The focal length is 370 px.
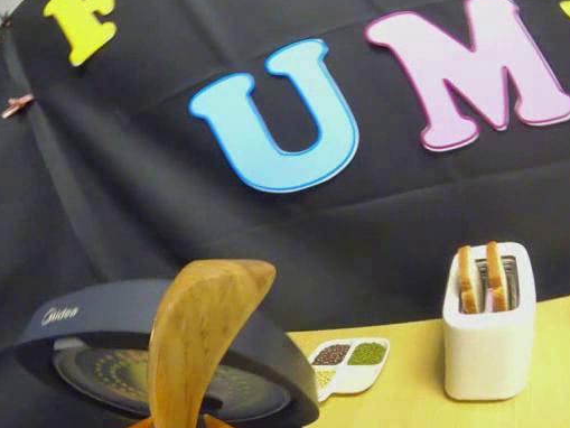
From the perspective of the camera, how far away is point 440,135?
2.105 feet

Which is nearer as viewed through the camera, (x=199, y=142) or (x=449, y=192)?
(x=449, y=192)

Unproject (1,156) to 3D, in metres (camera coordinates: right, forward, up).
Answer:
(-0.790, 0.797, 0.223)

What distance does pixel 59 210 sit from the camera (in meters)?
0.912

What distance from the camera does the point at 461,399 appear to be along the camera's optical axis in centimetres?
42.8

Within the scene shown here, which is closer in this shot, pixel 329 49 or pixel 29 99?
pixel 329 49

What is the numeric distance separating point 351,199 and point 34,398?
1035mm

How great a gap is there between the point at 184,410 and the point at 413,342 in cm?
63.8

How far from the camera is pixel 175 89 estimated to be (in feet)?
2.507

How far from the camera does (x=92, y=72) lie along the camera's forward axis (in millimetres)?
800

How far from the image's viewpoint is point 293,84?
69.7 centimetres

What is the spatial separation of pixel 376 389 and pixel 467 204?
42.1 centimetres

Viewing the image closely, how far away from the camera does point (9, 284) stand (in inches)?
28.81

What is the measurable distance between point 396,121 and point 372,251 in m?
0.301

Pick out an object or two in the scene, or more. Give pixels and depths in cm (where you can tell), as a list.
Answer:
- divided dish (348, 363): 61.9 cm
- cooker lid (119, 338): 16.5 cm
- spoon (197, 338): 10.2 cm
- white toaster (488, 326)

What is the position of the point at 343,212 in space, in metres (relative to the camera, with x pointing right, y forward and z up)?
(0.122, 0.747, 0.006)

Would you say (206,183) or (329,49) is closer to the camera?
(329,49)

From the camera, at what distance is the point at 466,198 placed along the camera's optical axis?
657 mm
